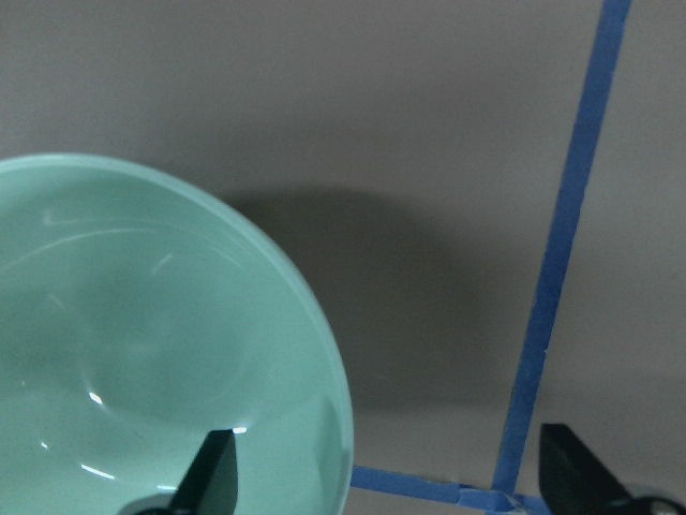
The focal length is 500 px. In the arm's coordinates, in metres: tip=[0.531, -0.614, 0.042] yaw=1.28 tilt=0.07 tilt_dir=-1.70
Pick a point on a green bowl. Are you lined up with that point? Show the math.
Green bowl: at (160, 343)
Going straight down, the gripper lands at: (383, 390)
Offset right in the picture ≈ -0.086 m
Offset up in the picture ≈ 0.022 m
Picture right, in the arm's axes = (cos(yaw), sin(yaw)) = (cos(1.28), sin(1.28)) = (0.287, 0.958)
Picture up, in the arm's axes = (-sin(yaw), cos(yaw)) = (-0.958, 0.287)
Move = offset right × picture right + offset up × picture up = -0.086 × (0.287, 0.958) + 0.022 × (-0.958, 0.287) = (-0.046, -0.076) m
New position = tip + move = (0.531, -0.614) + (-0.046, -0.076) = (0.485, -0.690) m
Distance to move = √((-0.046)² + (-0.076)²) = 0.089 m
Lined up (within 0.02 m)? 0.089 ≥ 0.02, so no
